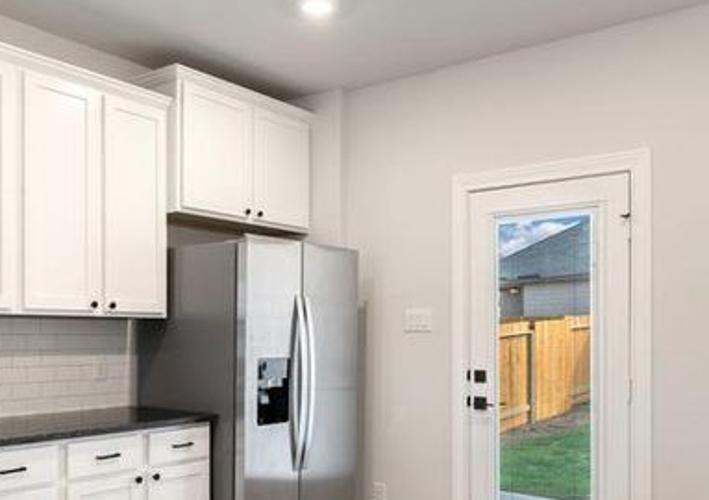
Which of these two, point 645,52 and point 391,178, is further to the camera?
point 391,178

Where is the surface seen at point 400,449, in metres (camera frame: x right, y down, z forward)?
(0.25, 1.12, 4.34)

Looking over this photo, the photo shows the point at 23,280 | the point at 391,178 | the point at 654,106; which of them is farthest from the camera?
the point at 391,178

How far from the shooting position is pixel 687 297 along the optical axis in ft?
11.8

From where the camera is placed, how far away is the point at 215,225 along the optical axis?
14.2ft

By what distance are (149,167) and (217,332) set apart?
2.81 ft

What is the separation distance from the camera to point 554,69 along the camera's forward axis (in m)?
4.06

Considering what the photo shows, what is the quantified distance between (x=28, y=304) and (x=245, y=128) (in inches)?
62.1

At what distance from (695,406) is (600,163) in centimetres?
118

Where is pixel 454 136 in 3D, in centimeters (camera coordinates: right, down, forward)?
(51, -58, 434)

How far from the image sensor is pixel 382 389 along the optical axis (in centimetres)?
443

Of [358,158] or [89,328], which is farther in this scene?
[358,158]

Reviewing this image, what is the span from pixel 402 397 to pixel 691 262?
5.25 feet

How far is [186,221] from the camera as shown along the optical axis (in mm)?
4240

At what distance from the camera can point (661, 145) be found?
374cm

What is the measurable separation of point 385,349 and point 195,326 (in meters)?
1.17

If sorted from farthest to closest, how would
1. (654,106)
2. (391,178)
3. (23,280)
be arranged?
(391,178), (654,106), (23,280)

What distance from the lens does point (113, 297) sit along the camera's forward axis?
11.7ft

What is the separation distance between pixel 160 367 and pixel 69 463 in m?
0.98

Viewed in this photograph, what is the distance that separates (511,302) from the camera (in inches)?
161

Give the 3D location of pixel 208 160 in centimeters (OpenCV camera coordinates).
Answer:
(-75, -44, 403)

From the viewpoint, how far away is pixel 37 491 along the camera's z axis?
285cm

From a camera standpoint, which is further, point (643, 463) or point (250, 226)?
point (250, 226)
